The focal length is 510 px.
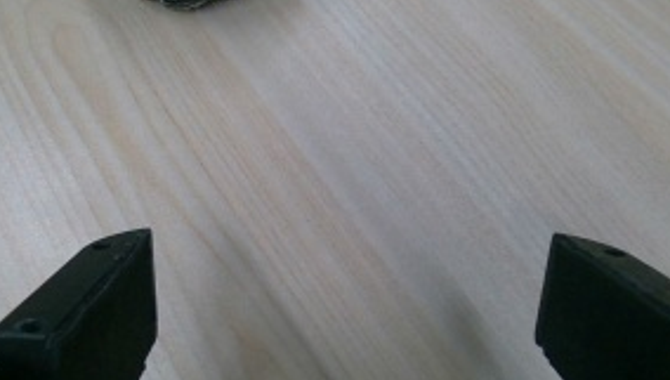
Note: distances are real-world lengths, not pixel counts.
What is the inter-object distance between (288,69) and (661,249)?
0.106 m

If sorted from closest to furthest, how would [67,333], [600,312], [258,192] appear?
[67,333] → [600,312] → [258,192]

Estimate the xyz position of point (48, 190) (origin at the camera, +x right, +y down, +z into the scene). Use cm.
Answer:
(-7.7, 0.0, 13.3)

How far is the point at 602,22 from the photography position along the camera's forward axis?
0.150 metres

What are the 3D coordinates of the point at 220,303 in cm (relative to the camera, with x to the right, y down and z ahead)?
(-2.9, 2.8, 12.5)

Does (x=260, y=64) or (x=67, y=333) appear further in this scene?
(x=260, y=64)

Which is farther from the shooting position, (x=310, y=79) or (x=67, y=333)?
(x=310, y=79)

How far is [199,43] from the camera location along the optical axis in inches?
5.78

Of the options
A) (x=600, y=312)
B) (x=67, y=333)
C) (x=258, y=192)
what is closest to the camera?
(x=67, y=333)

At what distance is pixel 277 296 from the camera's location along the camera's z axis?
0.126 metres

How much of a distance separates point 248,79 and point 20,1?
0.076 metres

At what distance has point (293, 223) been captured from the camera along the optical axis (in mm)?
131

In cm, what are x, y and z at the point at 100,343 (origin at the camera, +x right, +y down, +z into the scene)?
(-3.3, 2.2, 6.9)

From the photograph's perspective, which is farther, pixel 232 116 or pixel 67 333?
pixel 232 116

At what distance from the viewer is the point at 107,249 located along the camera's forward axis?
3.25 inches

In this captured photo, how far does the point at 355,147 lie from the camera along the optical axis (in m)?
0.138

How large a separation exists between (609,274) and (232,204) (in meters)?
0.087

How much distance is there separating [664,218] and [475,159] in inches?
1.89

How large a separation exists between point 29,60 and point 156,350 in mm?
92

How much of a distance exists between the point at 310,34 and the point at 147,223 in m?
0.070

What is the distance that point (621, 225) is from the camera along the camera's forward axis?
0.436 ft

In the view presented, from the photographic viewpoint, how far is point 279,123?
140 mm

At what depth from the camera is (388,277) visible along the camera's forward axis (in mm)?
128
